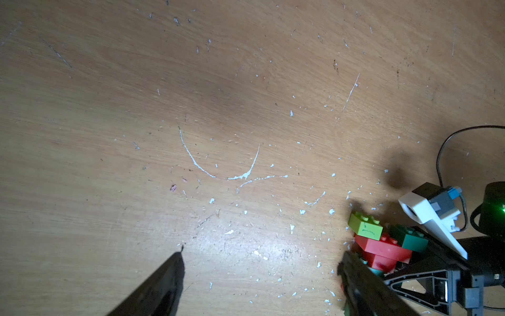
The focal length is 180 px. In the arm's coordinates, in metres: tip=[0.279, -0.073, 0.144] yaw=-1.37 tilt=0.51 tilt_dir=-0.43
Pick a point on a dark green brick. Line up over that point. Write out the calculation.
Dark green brick: at (409, 239)
Spot straight below the gripper: (223, 194)
Gap right in the picture ≈ 0.262 m
Gap up in the picture ≈ -0.072 m
Picture right, in the arm's axes = (cos(yaw), sin(yaw)) = (cos(-1.37), sin(-1.37)) = (0.199, -0.980)
Picture up, in the arm's axes = (-sin(yaw), cos(yaw)) = (0.980, 0.199)
Move = gap right × picture right + gap up × picture up = 0.262 × (0.199, -0.980) + (-0.072) × (0.980, 0.199) = (-0.018, -0.271) m
Goal = tip + move = (0.279, -0.073) + (-0.018, -0.271) = (0.261, -0.344) m
Distance to move = √((-0.018)² + (-0.271)²) = 0.272 m
Lined up before the move (within 0.02 m)? 0.272 ≥ 0.02, so no
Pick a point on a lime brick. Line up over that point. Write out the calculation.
Lime brick: at (365, 226)
Spot straight below the gripper: (223, 194)
Gap right in the picture ≈ 0.196 m
Gap up in the picture ≈ -0.051 m
Picture right, in the arm's axes = (cos(yaw), sin(yaw)) = (cos(-1.37), sin(-1.37)) = (0.199, -0.980)
Picture up, in the arm's axes = (-sin(yaw), cos(yaw)) = (0.980, 0.199)
Move = gap right × picture right + gap up × picture up = 0.196 × (0.199, -0.980) + (-0.051) × (0.980, 0.199) = (-0.011, -0.202) m
Goal = tip + move = (0.279, -0.073) + (-0.011, -0.202) = (0.268, -0.275) m
Distance to move = √((-0.011)² + (-0.202)²) = 0.202 m
Lined up before the move (within 0.02 m)? 0.202 ≥ 0.02, so no
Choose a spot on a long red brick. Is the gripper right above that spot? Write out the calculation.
Long red brick: at (384, 247)
Spot straight below the gripper: (223, 194)
Gap right in the picture ≈ 0.226 m
Gap up in the picture ≈ -0.082 m
Picture right, in the arm's axes = (cos(yaw), sin(yaw)) = (cos(-1.37), sin(-1.37)) = (0.199, -0.980)
Picture up, in the arm's axes = (-sin(yaw), cos(yaw)) = (0.980, 0.199)
Move = gap right × picture right + gap up × picture up = 0.226 × (0.199, -0.980) + (-0.082) × (0.980, 0.199) = (-0.035, -0.238) m
Goal = tip + move = (0.279, -0.073) + (-0.035, -0.238) = (0.244, -0.311) m
Distance to move = √((-0.035)² + (-0.238)²) = 0.241 m
Lined up (within 0.02 m)? 0.241 ≥ 0.02, so no
